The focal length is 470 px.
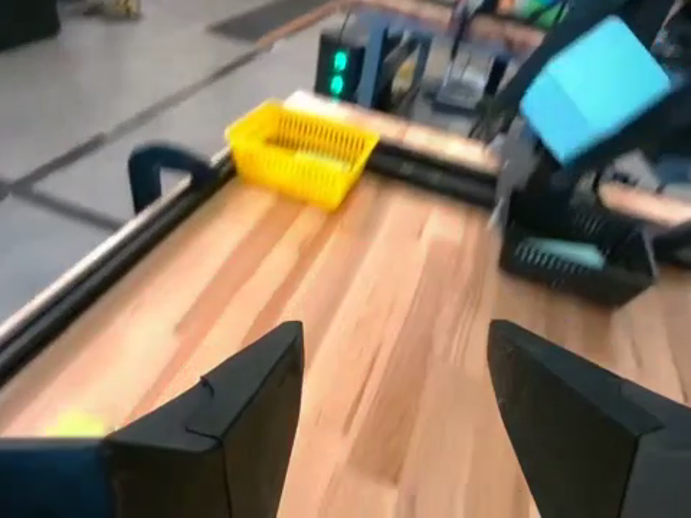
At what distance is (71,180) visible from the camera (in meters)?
1.931

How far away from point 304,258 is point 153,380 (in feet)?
0.596

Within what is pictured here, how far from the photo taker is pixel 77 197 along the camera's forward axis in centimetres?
185.6

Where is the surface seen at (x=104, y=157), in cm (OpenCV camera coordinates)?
(-106.7, -45.0, 209.6)

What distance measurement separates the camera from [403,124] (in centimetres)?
73.0

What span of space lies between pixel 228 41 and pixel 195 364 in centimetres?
359.3

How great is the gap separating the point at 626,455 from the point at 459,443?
11.71 inches

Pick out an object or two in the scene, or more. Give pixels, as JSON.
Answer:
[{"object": "teal cube", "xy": [593, 87]}]

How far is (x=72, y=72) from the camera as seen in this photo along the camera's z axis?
2.708 meters

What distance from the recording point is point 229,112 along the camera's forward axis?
2.598 metres

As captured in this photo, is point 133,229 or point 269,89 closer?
point 133,229

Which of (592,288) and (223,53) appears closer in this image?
(592,288)

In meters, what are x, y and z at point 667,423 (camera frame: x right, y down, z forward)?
(0.042, 0.022, 0.059)

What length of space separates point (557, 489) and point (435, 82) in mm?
2599

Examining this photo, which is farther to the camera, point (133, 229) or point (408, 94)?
point (408, 94)

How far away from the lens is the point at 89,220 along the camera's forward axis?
1761 millimetres

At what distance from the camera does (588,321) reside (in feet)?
1.480

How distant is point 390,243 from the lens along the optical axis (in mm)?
499
